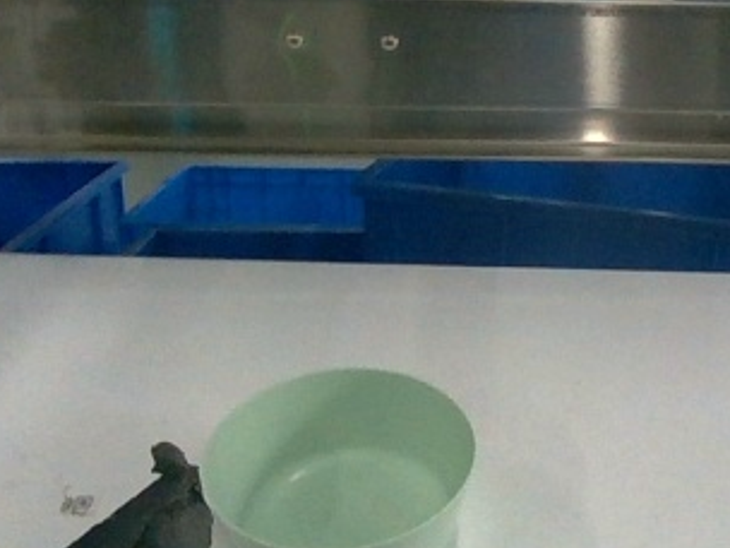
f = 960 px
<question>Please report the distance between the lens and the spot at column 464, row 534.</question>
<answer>About 0.439 metres.</answer>
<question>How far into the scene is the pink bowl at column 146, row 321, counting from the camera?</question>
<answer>Not visible.</answer>
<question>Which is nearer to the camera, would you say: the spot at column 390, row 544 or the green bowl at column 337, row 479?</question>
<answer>The spot at column 390, row 544.</answer>
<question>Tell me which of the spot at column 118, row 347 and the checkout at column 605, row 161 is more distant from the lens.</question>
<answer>No checkout in view.</answer>
